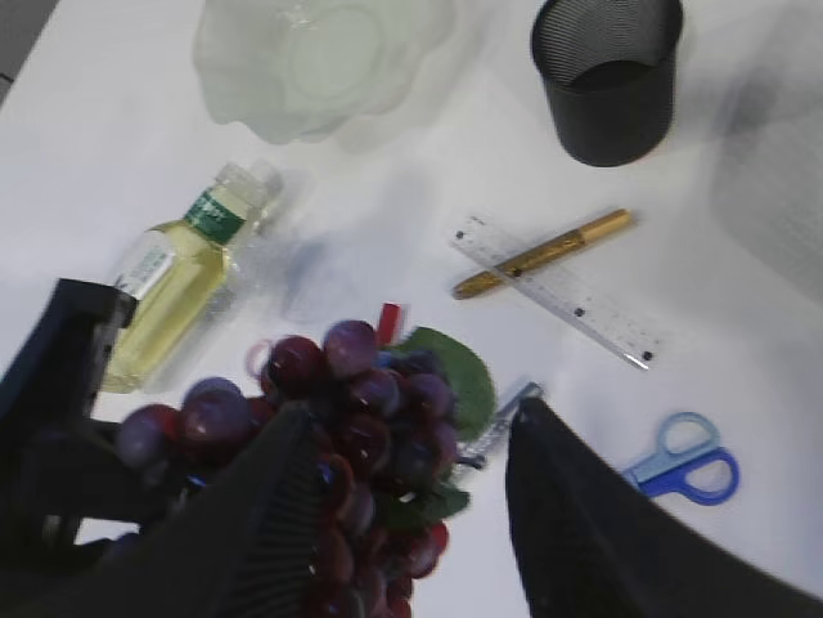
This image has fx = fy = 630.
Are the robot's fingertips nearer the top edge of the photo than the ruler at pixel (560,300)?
No.
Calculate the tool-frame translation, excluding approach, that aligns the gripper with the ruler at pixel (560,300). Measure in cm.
The alignment correction needed for the ruler at pixel (560,300) in the gripper's own frame is 10.8 centimeters to the right and 11.4 centimeters down.
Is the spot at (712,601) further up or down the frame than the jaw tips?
In the frame, the spot at (712,601) appears further down.
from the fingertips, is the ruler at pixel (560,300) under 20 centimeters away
No.
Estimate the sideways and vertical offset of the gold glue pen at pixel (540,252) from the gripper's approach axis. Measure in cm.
You'd move 9.7 centimeters to the right and 8.6 centimeters down.
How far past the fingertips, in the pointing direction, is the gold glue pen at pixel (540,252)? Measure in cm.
Something like 30.1 centimeters.
